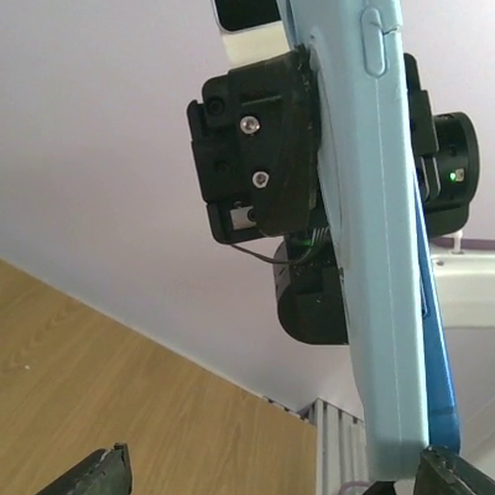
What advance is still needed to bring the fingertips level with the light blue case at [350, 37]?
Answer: 2.9 cm
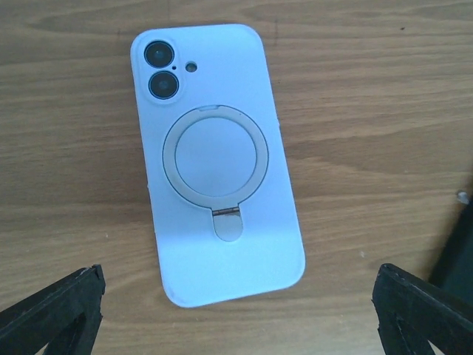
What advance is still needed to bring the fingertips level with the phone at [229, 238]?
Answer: 5.2 cm
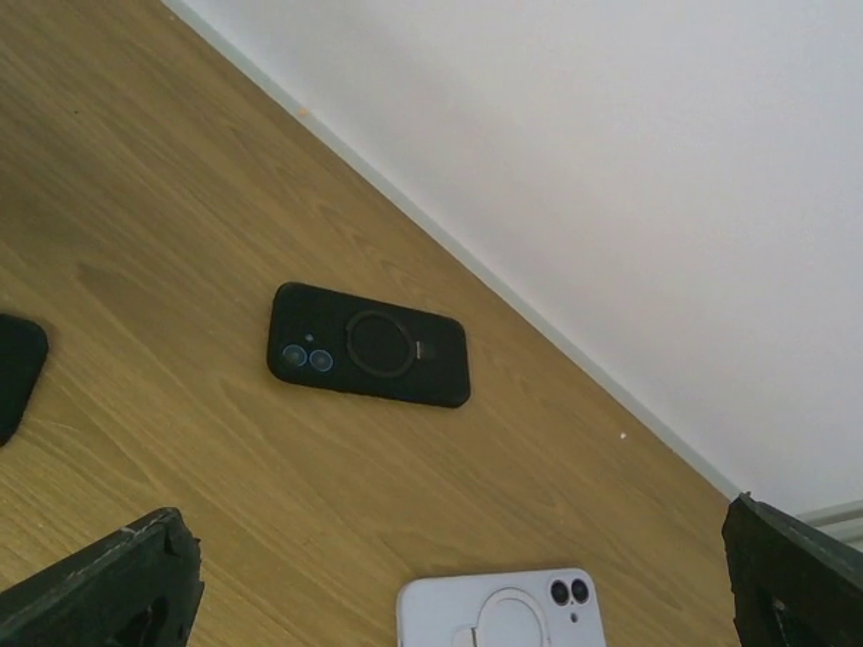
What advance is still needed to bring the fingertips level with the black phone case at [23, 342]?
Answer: 19.5 cm
